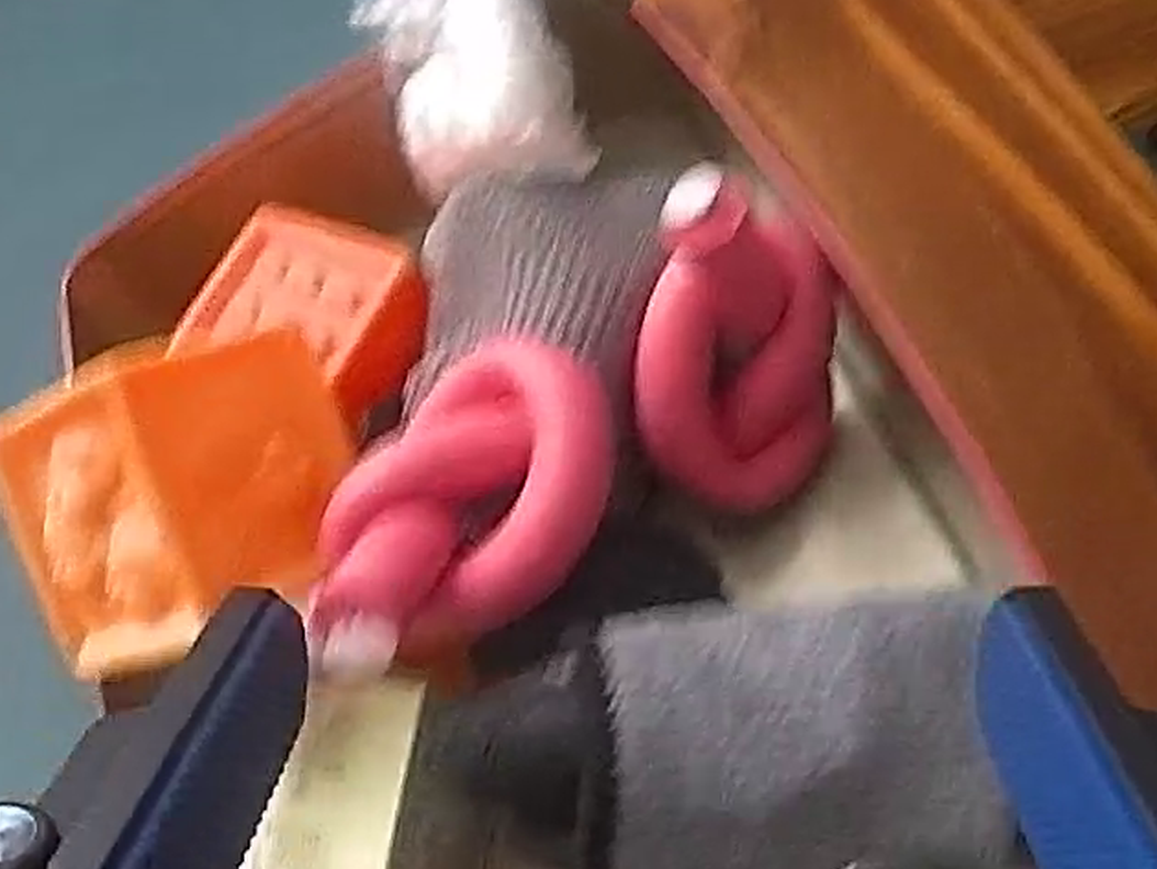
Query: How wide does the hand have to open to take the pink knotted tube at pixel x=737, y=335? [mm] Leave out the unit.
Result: 39
